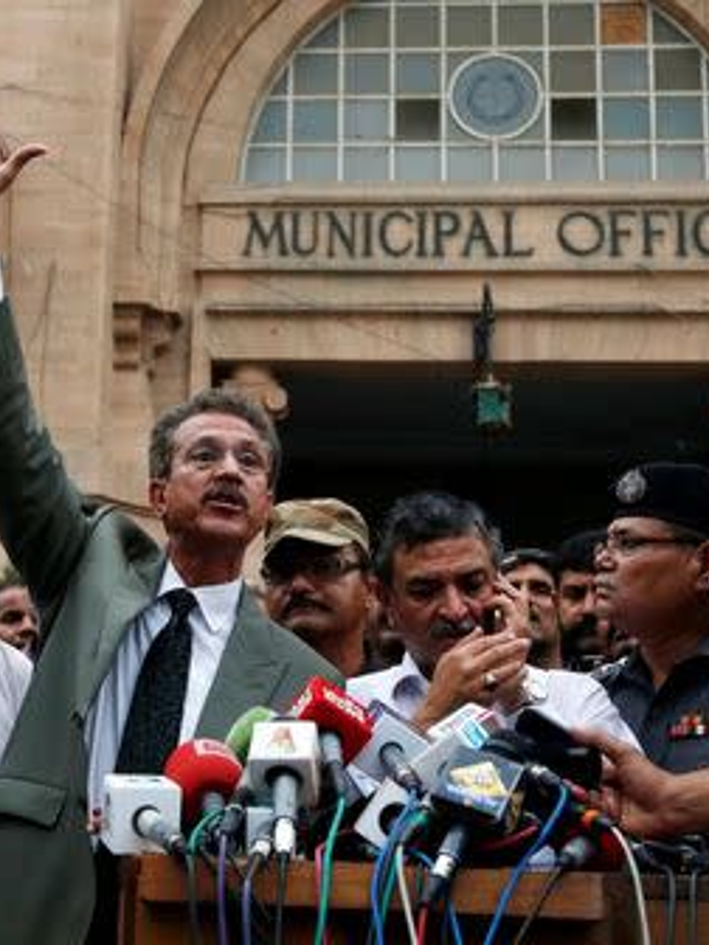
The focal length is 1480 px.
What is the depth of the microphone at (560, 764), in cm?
235.4
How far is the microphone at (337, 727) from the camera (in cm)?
256.2
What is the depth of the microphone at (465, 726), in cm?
254.1
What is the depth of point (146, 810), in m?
2.471
